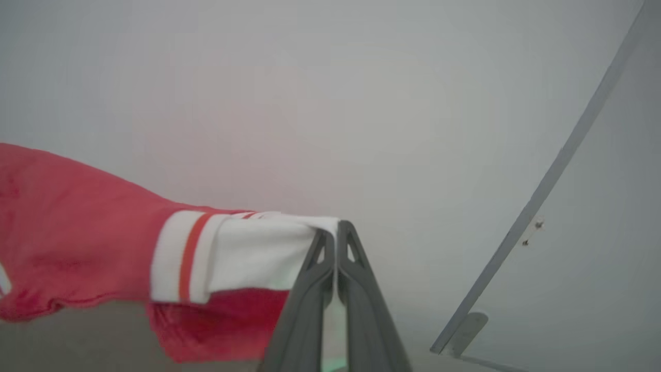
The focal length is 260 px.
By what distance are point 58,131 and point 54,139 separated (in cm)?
1.3

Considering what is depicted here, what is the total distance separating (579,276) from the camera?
0.386 m

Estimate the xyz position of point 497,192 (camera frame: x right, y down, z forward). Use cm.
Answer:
(22.1, 1.0, 33.1)

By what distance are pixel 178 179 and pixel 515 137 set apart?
463 mm

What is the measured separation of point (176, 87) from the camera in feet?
1.171

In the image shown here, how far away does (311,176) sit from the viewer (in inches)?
13.14

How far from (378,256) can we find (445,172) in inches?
6.07

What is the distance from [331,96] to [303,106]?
0.131 feet

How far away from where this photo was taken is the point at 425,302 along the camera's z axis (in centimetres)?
41.3

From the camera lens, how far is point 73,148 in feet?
1.174

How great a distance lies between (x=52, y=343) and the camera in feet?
0.853

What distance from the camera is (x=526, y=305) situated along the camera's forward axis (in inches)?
16.37

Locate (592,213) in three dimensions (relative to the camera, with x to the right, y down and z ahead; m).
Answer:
(0.379, 0.041, 0.349)

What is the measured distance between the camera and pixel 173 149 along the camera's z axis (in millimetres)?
351

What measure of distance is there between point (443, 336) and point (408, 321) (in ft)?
0.252

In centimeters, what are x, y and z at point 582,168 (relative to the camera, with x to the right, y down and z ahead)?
(35.1, -2.4, 33.8)

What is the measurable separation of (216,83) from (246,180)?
0.479ft

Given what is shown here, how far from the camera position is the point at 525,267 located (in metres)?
0.381
